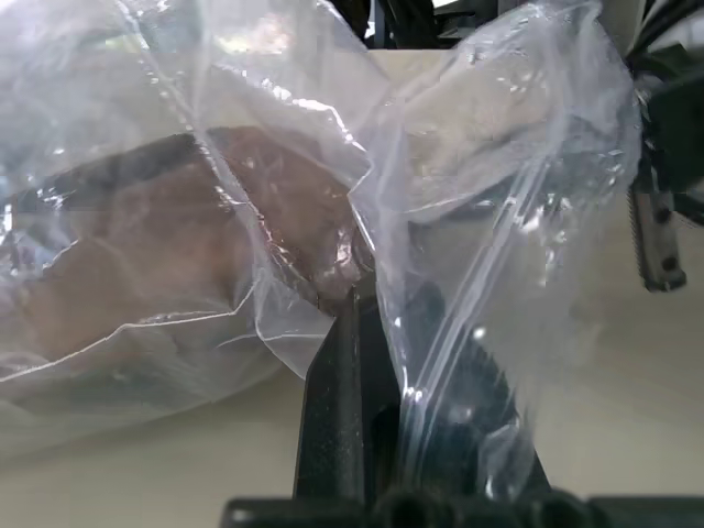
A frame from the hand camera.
Seen from the camera, pixel x=268, y=507 lies at a depth of 0.05 m.
Pixel x=474, y=102 lies at roughly 0.14 m from the camera.
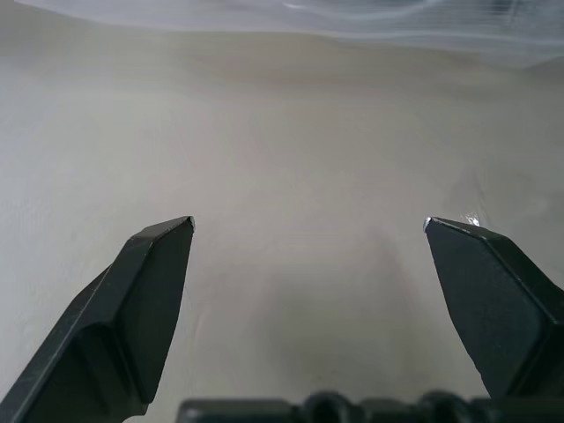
Seen from the camera, pixel x=500, y=330 lies at a depth of 0.07 m.
Pixel x=432, y=234 lies at roughly 0.10 m from the camera.
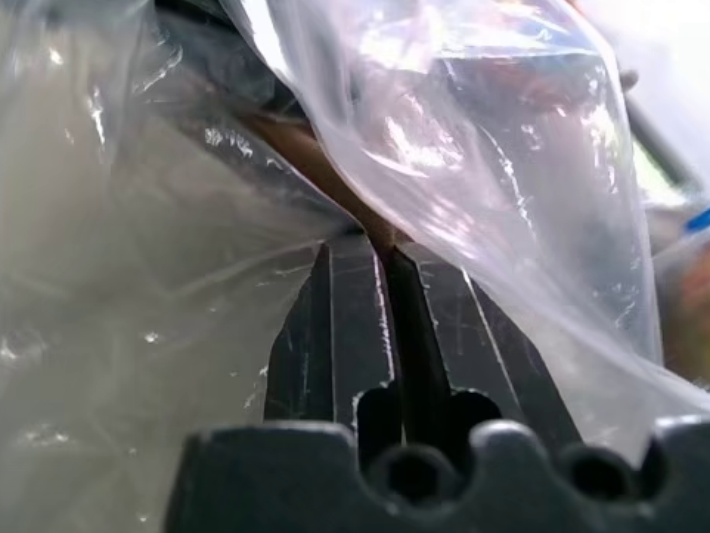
Seen from the camera, pixel x=353, y=443 lies at a depth of 0.06 m.
Pixel x=487, y=353 lies at roughly 0.07 m from the camera.
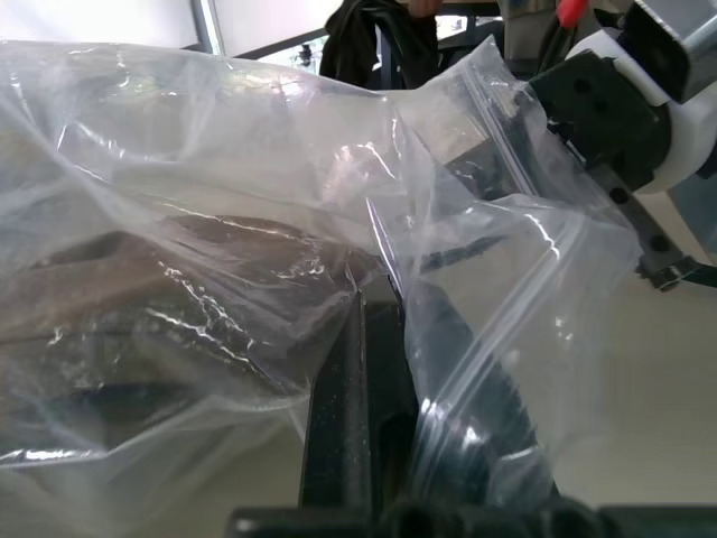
Seen from the camera, pixel x=378, y=19 lies at a depth of 0.94 m.
Pixel x=621, y=108 lies at roughly 0.15 m from the camera.
